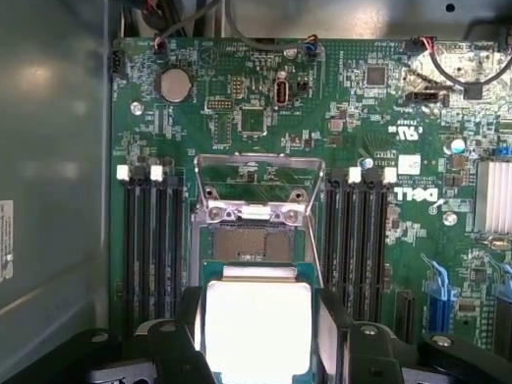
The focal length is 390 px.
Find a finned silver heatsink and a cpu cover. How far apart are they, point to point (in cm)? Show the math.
Finned silver heatsink: pixel (506, 195), depth ~ 22.0 cm
Cpu cover: pixel (257, 178), depth ~ 23.9 cm
Gap across the image ~ 14.2 cm
Depth gap = 23.9 - 22.0 = 1.9 cm
Distance = sqrt(gap across the image**2 + depth gap**2) = sqrt(14.2**2 + 1.9**2) = 14.3 cm
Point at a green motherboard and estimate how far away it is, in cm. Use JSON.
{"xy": [236, 116], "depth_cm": 23.8}
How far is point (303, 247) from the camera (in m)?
0.236
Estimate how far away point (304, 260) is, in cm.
23.7
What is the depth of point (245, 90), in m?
0.237
